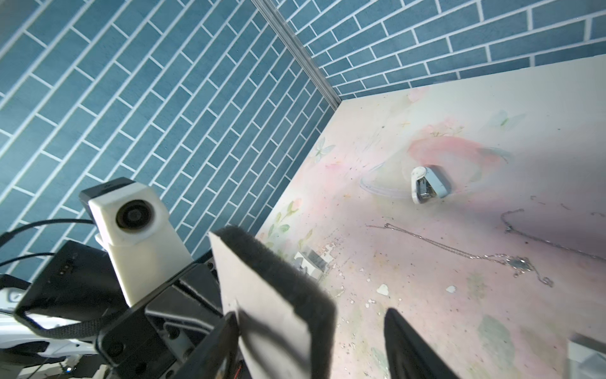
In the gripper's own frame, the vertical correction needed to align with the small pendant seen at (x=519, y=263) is 0.10 m down.
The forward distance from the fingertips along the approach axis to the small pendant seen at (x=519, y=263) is 0.14 m.
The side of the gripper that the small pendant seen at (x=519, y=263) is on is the right.
